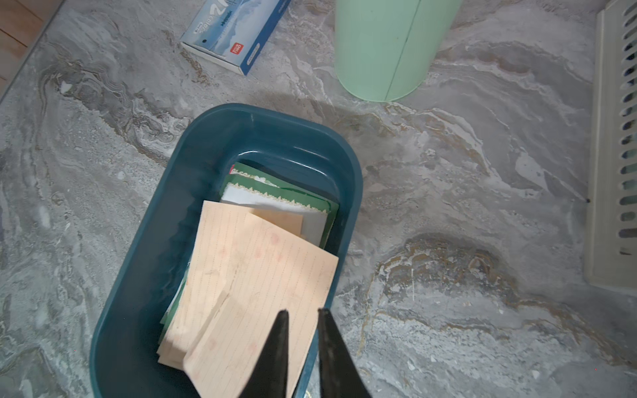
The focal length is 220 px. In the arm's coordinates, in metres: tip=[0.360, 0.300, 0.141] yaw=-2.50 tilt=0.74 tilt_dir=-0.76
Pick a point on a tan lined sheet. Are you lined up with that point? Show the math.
Tan lined sheet: at (284, 277)
Spot straight below the gripper: (323, 295)
Error right in the image: about -0.034 m
Error up in the image: about 0.010 m
Image right, in the arm's axes = (cos(yaw), sin(yaw)) = (cos(-2.50), sin(-2.50)) = (-0.801, -0.598)
Image up, in the arm's axes = (-sin(yaw), cos(yaw)) = (0.598, -0.801)
Move = error right * image right + error up * image up = -0.034 * (-0.801, -0.598) + 0.010 * (0.598, -0.801) = (0.033, 0.012) m
Goal = tip + move = (0.360, 0.300) + (0.033, 0.012) = (0.393, 0.312) m
Length of the move = sqrt(0.033^2 + 0.012^2) = 0.035 m
Lined up (within 0.02 m)? 0.035 >= 0.02, so no
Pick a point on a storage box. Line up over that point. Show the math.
Storage box: at (226, 35)
Spot straight below the gripper: (323, 295)
Error right in the image: about -0.120 m
Error up in the image: about 0.282 m
Image right, in the arm's axes = (cos(yaw), sin(yaw)) = (cos(-2.50), sin(-2.50)) = (-0.801, -0.598)
Image up, in the arm's axes = (-sin(yaw), cos(yaw)) = (0.598, -0.801)
Move = error right * image right + error up * image up = -0.120 * (-0.801, -0.598) + 0.282 * (0.598, -0.801) = (0.265, -0.154) m
Goal = tip + move = (0.360, 0.300) + (0.265, -0.154) = (0.625, 0.146) m
Length of the move = sqrt(0.265^2 + (-0.154)^2) = 0.306 m
Lined up to begin with (within 0.02 m)? 0.306 >= 0.02, so no
